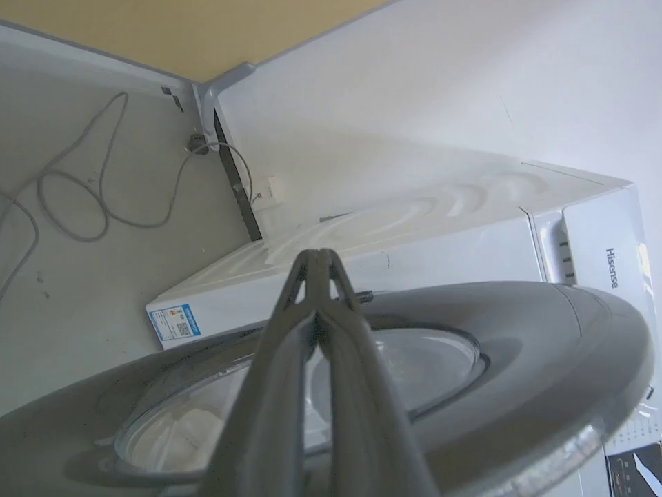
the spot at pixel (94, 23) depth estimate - 0.54m
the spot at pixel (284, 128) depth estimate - 1.09m
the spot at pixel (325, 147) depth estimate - 1.08m
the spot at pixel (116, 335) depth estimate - 0.64m
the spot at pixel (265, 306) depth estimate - 0.67m
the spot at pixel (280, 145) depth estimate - 1.10m
